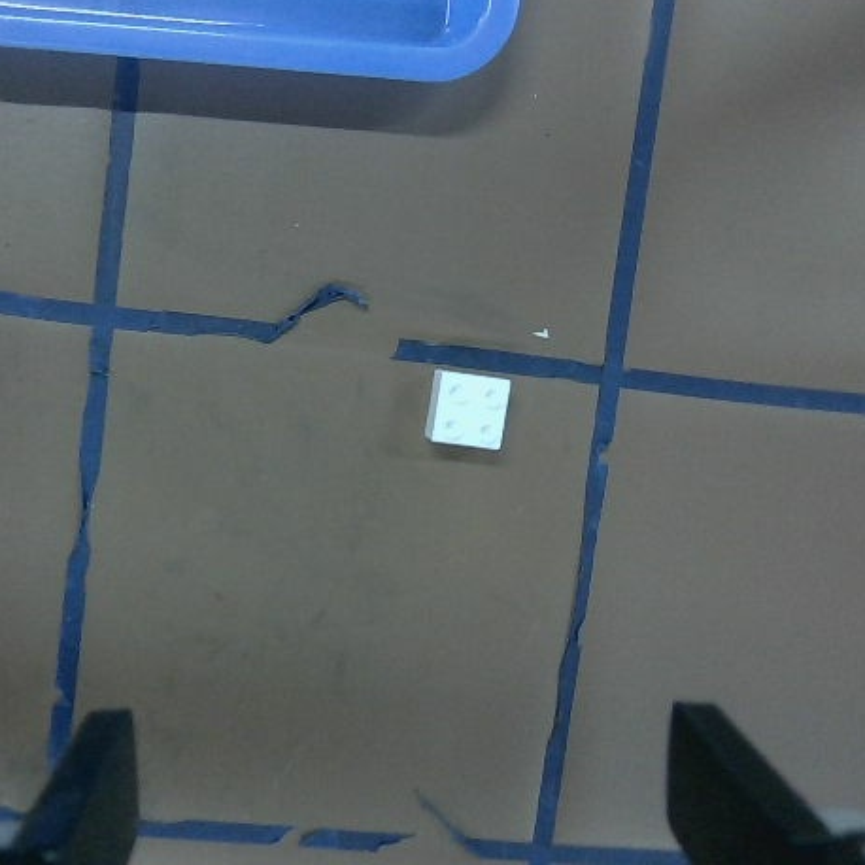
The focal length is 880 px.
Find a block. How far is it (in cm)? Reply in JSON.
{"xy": [469, 403], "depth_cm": 39.4}
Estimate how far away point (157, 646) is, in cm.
41.1
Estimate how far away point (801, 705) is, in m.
0.438
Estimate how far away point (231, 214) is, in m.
0.400
